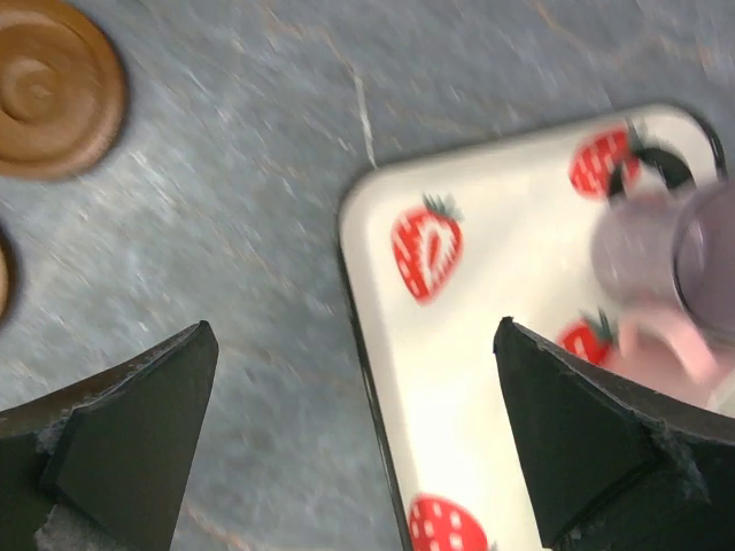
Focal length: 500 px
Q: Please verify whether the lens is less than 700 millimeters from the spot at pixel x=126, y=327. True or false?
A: true
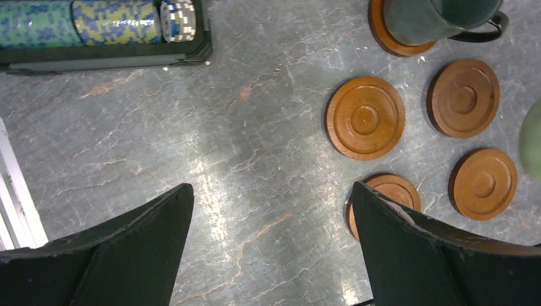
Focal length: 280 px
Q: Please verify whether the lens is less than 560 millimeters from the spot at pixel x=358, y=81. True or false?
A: true
